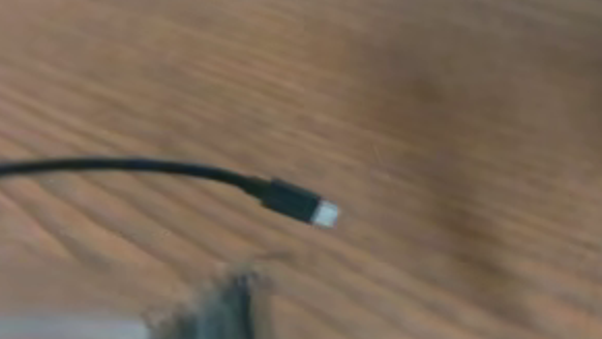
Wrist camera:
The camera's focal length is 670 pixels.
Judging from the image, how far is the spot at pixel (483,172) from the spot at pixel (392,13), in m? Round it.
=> It's about 0.11m.
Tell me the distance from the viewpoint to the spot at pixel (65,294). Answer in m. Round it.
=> The camera is 0.38m from the spot at pixel (65,294).
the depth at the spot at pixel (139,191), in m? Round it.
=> Estimated at 0.38m.
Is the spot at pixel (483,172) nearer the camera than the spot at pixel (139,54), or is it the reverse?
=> Closer: the spot at pixel (483,172)
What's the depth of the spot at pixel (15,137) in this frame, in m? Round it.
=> Its depth is about 0.42m.
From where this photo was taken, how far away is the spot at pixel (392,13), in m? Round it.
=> 0.36m.
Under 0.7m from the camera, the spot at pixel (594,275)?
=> Yes
